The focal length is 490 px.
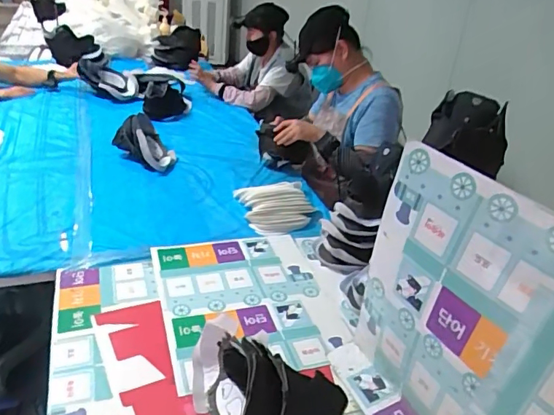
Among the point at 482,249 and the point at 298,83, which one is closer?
the point at 482,249

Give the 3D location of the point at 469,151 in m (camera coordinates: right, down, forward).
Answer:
(0.362, -0.105, 0.913)

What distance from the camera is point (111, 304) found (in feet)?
3.587

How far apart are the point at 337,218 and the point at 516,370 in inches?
27.44

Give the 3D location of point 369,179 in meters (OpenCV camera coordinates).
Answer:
(0.233, -0.070, 1.218)

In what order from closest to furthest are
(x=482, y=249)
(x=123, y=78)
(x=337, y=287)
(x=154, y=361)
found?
(x=482, y=249), (x=154, y=361), (x=337, y=287), (x=123, y=78)

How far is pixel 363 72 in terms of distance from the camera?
1.823m

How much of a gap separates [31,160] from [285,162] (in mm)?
876

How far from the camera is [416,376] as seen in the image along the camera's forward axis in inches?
32.99

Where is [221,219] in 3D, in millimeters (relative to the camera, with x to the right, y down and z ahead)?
(-170, 37, 1499)

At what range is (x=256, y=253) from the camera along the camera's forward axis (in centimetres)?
129.8

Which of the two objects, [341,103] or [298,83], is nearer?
[341,103]

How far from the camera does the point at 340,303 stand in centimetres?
117.0

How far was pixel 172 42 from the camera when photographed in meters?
2.678

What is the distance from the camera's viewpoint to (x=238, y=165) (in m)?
1.818

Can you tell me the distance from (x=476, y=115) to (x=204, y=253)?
744mm

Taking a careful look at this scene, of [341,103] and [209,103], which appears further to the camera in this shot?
[209,103]

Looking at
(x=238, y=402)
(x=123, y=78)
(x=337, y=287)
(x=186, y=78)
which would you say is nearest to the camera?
(x=238, y=402)

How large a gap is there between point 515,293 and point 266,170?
1165 millimetres

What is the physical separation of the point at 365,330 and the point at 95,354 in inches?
21.30

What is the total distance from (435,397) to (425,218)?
30.2cm

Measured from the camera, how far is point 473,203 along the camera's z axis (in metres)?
0.701

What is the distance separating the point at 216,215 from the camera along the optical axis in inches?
59.16
